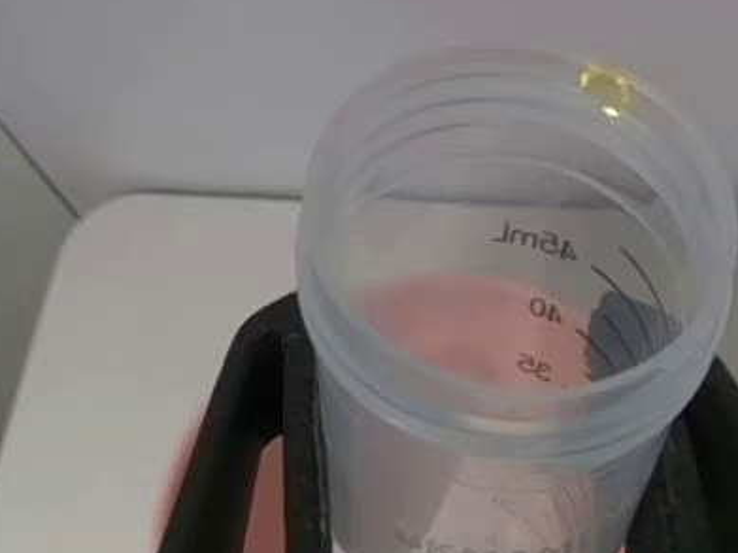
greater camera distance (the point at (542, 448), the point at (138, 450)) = the point at (138, 450)
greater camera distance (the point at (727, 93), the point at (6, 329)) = the point at (6, 329)
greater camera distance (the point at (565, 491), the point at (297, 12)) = the point at (297, 12)
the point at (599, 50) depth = 13.4 inches
